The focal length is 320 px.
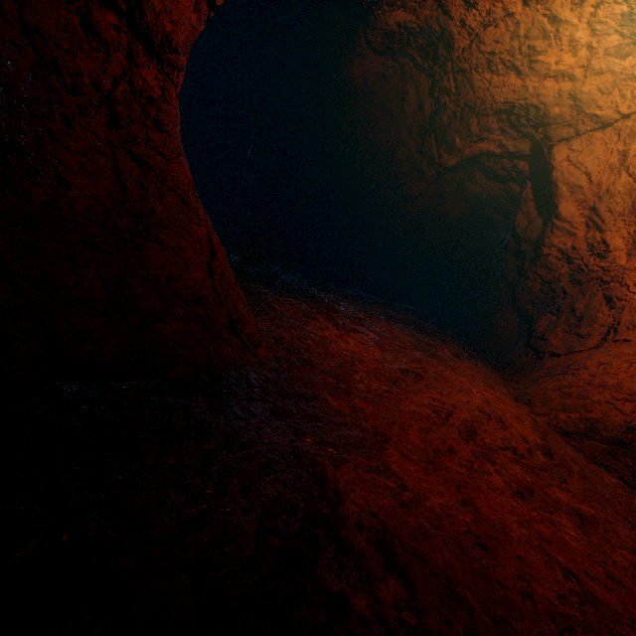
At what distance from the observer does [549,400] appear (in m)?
3.54

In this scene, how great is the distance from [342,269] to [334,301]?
8.63 feet

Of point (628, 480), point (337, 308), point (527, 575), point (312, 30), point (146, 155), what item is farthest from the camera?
point (312, 30)

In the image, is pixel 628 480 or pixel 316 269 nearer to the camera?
pixel 628 480

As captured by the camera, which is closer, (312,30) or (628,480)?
(628,480)

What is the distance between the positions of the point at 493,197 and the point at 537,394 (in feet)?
15.9

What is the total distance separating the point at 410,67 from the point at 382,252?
3682 millimetres

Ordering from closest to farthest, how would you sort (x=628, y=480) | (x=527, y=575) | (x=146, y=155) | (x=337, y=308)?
(x=527, y=575) → (x=146, y=155) → (x=628, y=480) → (x=337, y=308)

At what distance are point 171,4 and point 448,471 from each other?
3037 millimetres

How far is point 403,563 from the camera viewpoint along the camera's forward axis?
3.42ft

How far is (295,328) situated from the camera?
10.2ft

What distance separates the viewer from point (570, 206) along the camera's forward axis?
5.25 metres

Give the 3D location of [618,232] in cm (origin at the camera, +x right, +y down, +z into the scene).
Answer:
(432, -124, 457)

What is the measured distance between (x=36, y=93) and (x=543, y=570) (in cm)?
291

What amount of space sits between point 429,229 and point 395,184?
4.45 ft

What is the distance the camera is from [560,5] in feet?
12.9

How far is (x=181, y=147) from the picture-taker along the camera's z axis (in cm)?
222

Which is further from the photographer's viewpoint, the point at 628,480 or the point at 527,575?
the point at 628,480

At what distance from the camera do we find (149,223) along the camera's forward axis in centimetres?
187

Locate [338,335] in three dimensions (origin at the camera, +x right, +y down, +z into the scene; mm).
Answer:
(235, 200, 3662)

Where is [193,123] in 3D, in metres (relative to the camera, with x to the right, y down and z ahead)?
(-2.64, -4.10, 6.72)

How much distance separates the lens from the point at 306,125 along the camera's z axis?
6945 millimetres

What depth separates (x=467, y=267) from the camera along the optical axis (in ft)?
25.8
